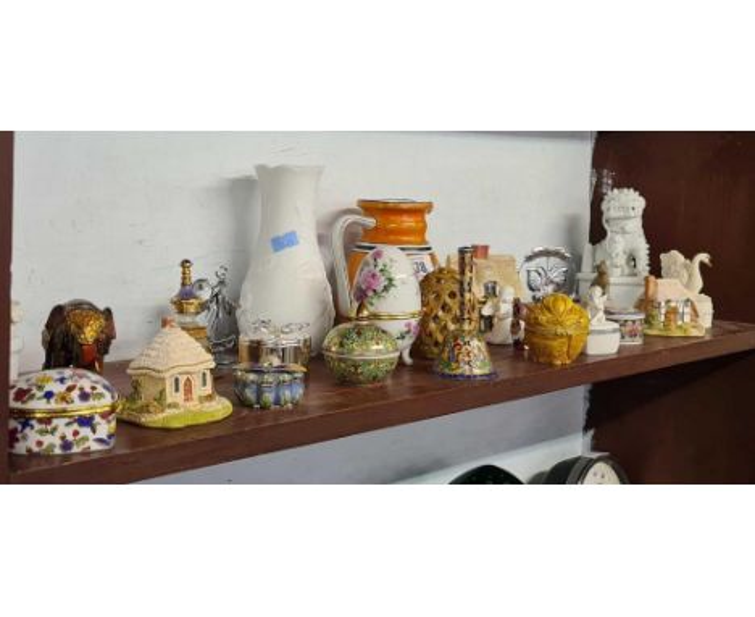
How far from the camera would you say the white cottage shaped box at (173, 383) is? Answer: 1.40 metres
Give me the depth of the ceramic lid at (60, 391). Answer: 1.33 metres
checking depth order, the floral lidded trinket box at (62, 412) or the small ceramic bell at (465, 336) nearer the camera? Answer: the floral lidded trinket box
From where this photo was taken, how far away is pixel (692, 233)? Answer: 2.04 metres
I want to know how far the white ceramic ornament at (620, 249) is from the camera. Answer: 2.00 metres
how much behind pixel (444, 280) is pixel (728, 293) Answer: 0.32 metres
From this vantage point, how far off is pixel (358, 173)? Answer: 1.85 metres
Roughly how far is pixel (358, 173) from the small ceramic bell at (465, 336) in the actual scene? Answer: 0.31 metres
